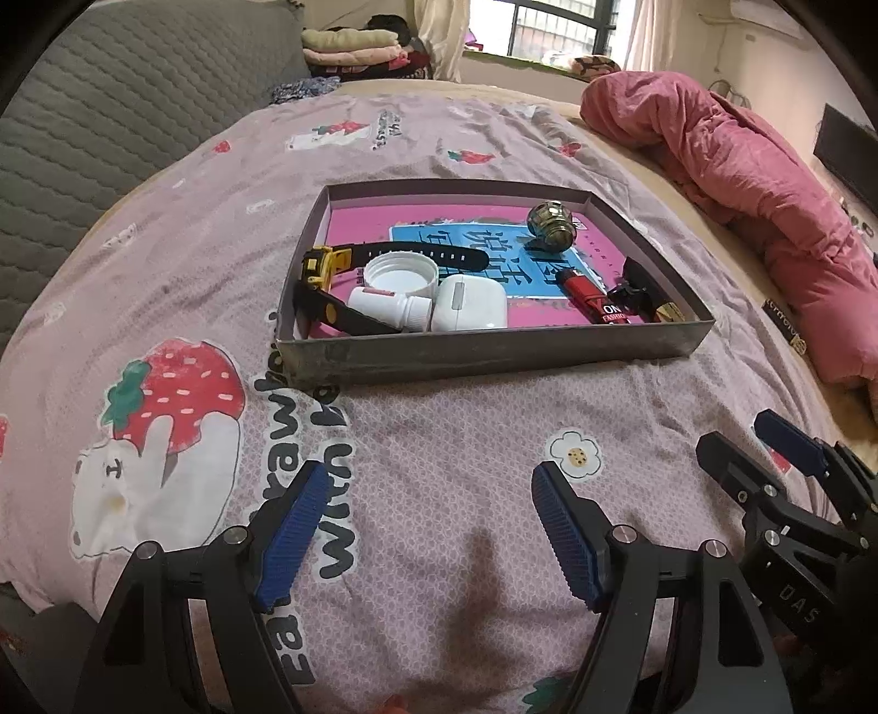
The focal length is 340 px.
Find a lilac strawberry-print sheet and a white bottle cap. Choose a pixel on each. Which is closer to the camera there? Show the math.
Lilac strawberry-print sheet: at (151, 412), depth ≈ 15.4 cm
White bottle cap: at (400, 271), depth ≈ 22.4 cm
Comparison: 15.4 < 22.4
Closer to the camera: lilac strawberry-print sheet
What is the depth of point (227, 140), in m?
0.46
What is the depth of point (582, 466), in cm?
17.1
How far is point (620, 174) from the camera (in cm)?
42.2
